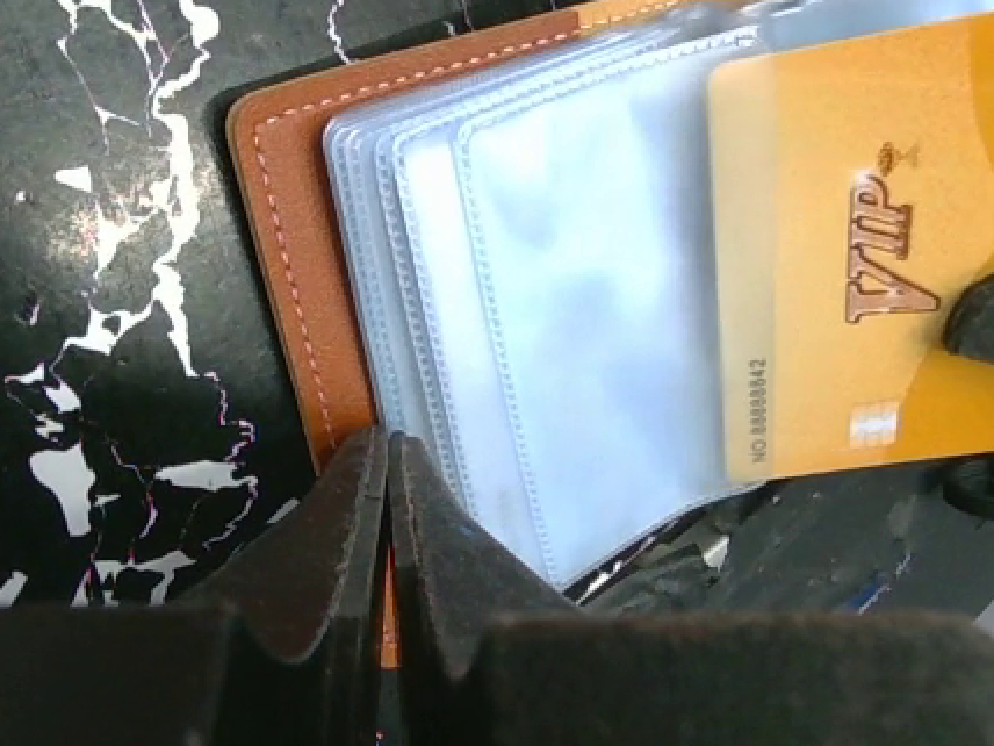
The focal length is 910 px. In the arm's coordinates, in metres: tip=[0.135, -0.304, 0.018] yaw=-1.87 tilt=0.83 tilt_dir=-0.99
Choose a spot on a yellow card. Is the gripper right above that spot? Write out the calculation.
Yellow card: at (890, 163)
Spot straight below the gripper: (364, 443)
Offset right in the image ≈ 0.068 m
Offset up in the image ≈ 0.047 m
Image right, in the arm's axes = (cos(yaw), sin(yaw)) = (cos(-1.87), sin(-1.87)) = (-0.295, -0.956)
Image up, in the arm's axes = (-sin(yaw), cos(yaw)) = (0.956, -0.295)
Move = offset right × image right + offset up × image up = 0.068 × (-0.295, -0.956) + 0.047 × (0.956, -0.295) = (0.025, -0.079) m
Target = tip + move = (0.135, -0.304) + (0.025, -0.079) = (0.160, -0.383) m
Distance to move = √(0.025² + (-0.079)²) = 0.083 m
Lined up (within 0.02 m)? 0.083 ≥ 0.02, so no
